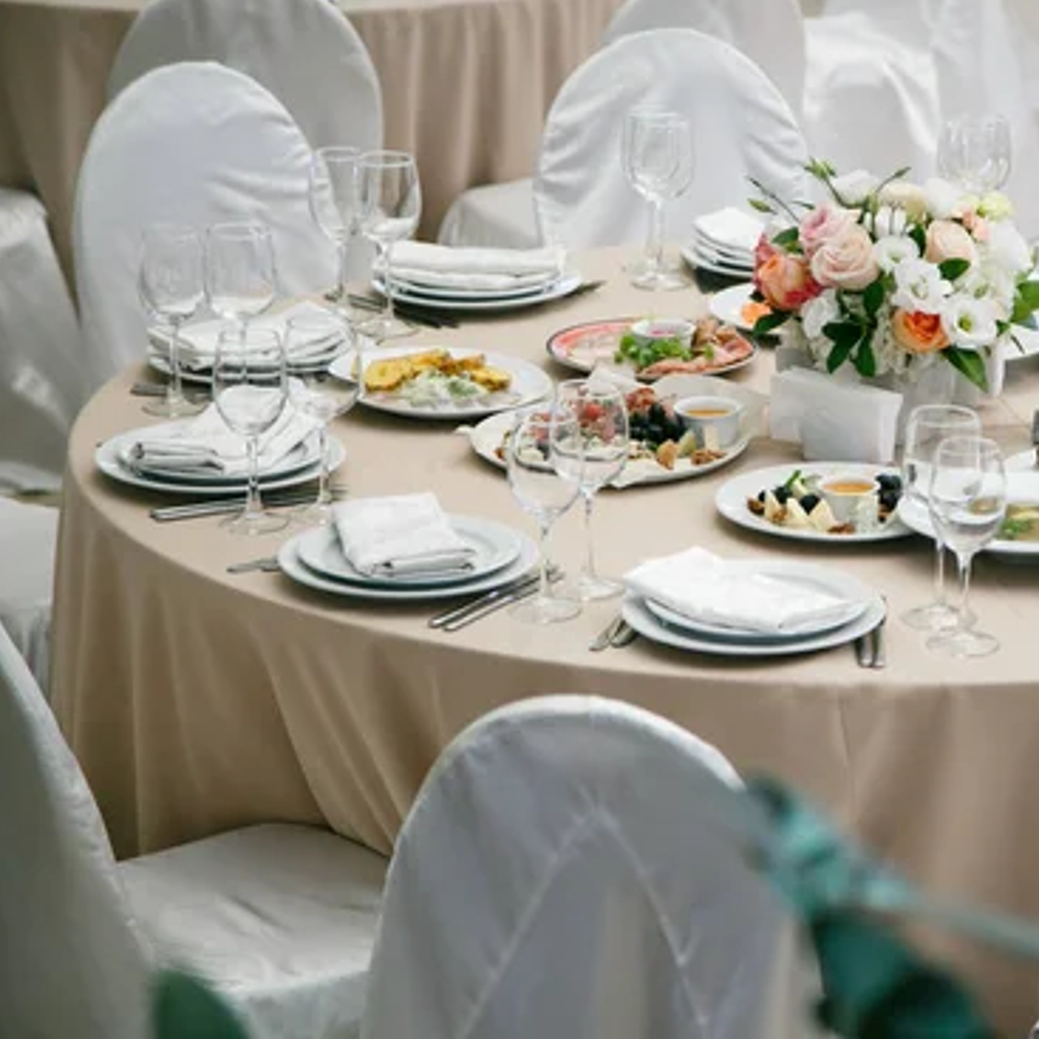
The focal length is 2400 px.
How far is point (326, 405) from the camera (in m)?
2.765
